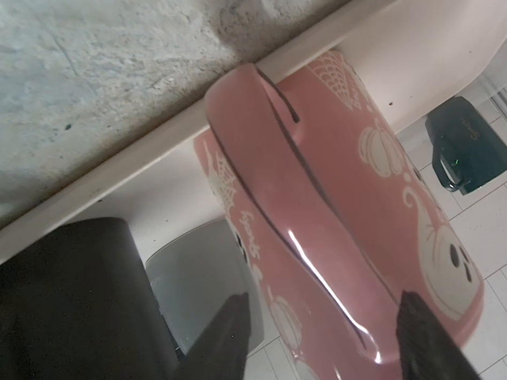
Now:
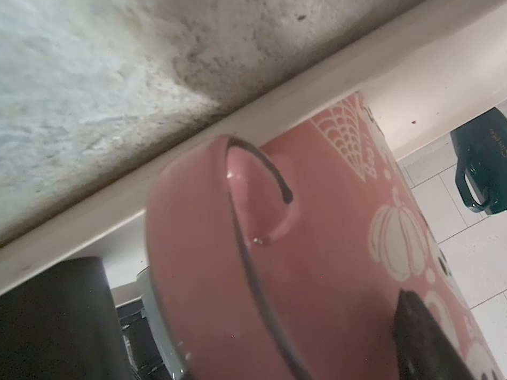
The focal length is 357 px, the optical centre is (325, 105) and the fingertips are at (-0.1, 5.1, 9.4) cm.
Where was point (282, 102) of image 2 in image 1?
[288, 52]
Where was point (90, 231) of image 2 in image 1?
[147, 159]
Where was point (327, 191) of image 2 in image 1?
[324, 117]
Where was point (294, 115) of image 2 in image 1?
[298, 60]
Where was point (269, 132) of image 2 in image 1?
[280, 73]
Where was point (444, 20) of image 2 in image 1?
out of view
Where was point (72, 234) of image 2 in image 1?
[130, 163]
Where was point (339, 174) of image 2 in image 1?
[332, 104]
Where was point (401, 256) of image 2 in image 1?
[383, 161]
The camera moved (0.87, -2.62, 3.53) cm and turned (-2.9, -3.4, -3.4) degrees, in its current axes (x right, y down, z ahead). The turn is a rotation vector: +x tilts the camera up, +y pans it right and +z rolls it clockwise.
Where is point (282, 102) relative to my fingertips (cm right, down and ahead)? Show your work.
In image 1: (288, 52)
Lens distortion: small
Corrected for the turn = (288, 52) rotated by (2.9, 3.4, 3.4) degrees = (313, 32)
Parallax in y = 32 − 102 = -70 px
Pixels from centre = 32 − 105 = -73 px
Depth = (focal length × move down − pixels from centre × move ahead) ÷ parallax = (357 × (-2.62) − (-73) × 3.53) ÷ (-70) = (-935.34 − (-257.69)) ÷ (-70) = -677.65 ÷ (-70) = 9.7 cm
Right of the camera = (x − centre x) × depth ÷ focal length = (282 − 325) × 9.7 ÷ 357 = -1.2 cm
Down from the camera = (y − centre y) × depth ÷ focal length = (102 − 105) × 9.7 ÷ 357 = -0.1 cm
Offset = (right, down, depth) − fingertips = (-1.2, -0.1, 9.7) − (-0.1, 5.1, 9.4) = (-1.1, -5.2, 0.3) cm
Between the fingers? no
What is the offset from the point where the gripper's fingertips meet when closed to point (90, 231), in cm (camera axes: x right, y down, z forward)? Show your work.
In image 1: (147, 159)
Lens distortion: small
Corrected for the turn = (147, 159) rotated by (2.9, 3.4, 3.4) degrees = (171, 130)
Parallax in y = 130 − 231 = -101 px
Pixels from centre = 130 − 105 = 25 px
Depth = (focal length × move down − pixels from centre × move ahead) ÷ parallax = (357 × (-2.62) − 25 × 3.53) ÷ (-101) = (-935.34 − 88.25) ÷ (-101) = -1023.59 ÷ (-101) = 10.1 cm
Right of the camera ≈ -6.6 cm
Down from the camera ≈ 3.3 cm
Offset = (right, down, depth) − fingertips = (-6.6, 3.3, 10.1) − (-0.1, 5.1, 9.4) = (-6.5, -1.8, 0.7) cm
Between the fingers? no
